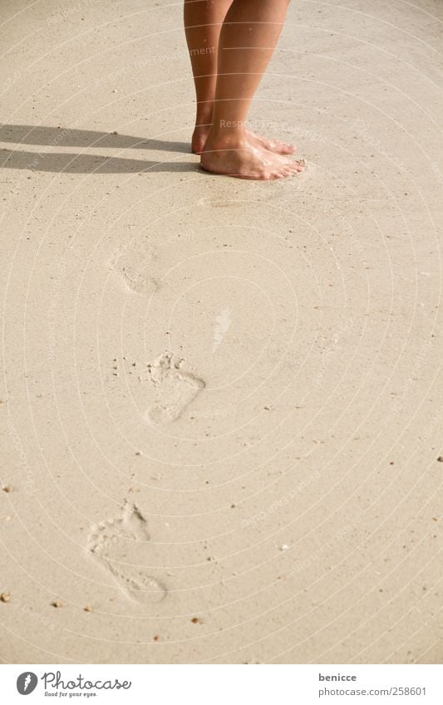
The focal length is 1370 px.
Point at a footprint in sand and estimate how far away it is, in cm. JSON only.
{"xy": [126, 554], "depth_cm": 269.9}
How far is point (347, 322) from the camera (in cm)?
318.8
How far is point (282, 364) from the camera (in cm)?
307.2
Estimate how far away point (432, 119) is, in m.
3.958
